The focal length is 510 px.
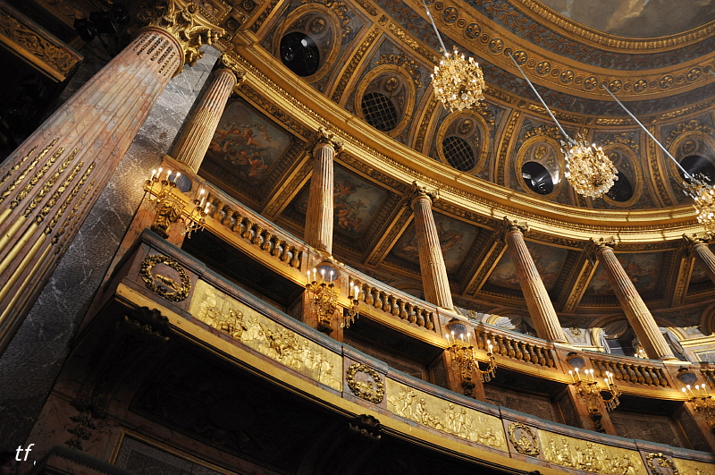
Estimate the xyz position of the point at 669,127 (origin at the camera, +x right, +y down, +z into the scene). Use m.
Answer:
(10.00, -3.52, 16.41)

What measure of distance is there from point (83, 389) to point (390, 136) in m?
10.8

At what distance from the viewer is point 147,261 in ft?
17.9

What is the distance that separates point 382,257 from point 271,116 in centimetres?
526

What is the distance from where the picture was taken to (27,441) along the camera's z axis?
13.7 feet

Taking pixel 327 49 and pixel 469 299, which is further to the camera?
pixel 469 299

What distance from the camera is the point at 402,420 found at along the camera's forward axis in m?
6.71

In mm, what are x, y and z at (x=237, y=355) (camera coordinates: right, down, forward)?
(-1248, 1225, 5324)

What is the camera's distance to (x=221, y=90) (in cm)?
1005

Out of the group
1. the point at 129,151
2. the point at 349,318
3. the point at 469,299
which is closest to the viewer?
the point at 129,151

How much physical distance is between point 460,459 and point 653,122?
14.3 metres

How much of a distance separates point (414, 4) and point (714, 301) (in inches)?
517

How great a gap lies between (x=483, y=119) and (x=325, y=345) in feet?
35.8

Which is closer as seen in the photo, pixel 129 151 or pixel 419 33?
pixel 129 151

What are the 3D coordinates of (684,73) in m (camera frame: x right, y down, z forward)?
(10.17, -5.09, 15.97)

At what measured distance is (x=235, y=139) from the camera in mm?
12625

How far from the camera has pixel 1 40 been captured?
4.97m

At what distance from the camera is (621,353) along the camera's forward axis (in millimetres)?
16172

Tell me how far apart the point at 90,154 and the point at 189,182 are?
2991 millimetres

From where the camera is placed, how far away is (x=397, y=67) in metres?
14.2

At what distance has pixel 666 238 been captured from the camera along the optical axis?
1527 cm

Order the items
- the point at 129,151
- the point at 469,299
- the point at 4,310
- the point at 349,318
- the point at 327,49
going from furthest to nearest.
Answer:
the point at 469,299, the point at 327,49, the point at 349,318, the point at 129,151, the point at 4,310

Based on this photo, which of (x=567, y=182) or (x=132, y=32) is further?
(x=567, y=182)
